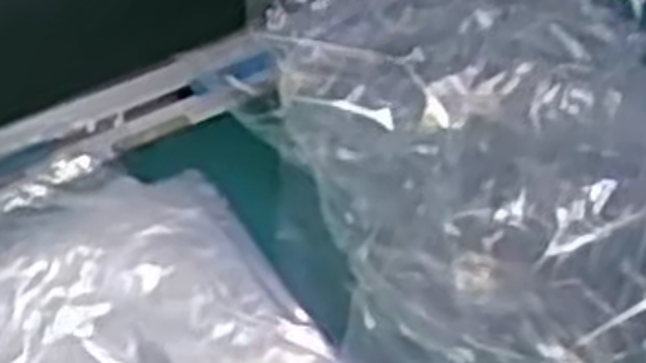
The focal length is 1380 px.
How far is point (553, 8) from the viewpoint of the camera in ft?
2.381

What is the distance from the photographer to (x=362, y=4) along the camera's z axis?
0.735m

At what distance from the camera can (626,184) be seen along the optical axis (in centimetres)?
65.3

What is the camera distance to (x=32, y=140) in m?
0.693

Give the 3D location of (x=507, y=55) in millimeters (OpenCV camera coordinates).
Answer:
(97, -66, 739)

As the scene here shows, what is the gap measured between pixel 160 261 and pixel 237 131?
0.084 meters

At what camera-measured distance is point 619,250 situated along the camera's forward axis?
0.644 meters

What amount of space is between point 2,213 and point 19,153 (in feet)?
0.126

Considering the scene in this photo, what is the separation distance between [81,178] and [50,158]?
0.83 inches

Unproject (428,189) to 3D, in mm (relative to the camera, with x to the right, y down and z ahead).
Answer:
(50, 4, 669)

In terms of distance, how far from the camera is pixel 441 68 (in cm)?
72.1

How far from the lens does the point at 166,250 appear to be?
666 millimetres

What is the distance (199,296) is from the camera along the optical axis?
2.134 feet

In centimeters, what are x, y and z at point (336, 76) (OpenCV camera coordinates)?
(0.7, -5.3, 70.2)

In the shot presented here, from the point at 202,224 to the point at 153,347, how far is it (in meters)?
0.074

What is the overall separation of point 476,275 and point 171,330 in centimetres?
14.6

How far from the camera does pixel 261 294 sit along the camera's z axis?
655 millimetres

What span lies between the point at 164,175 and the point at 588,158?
20.6 centimetres
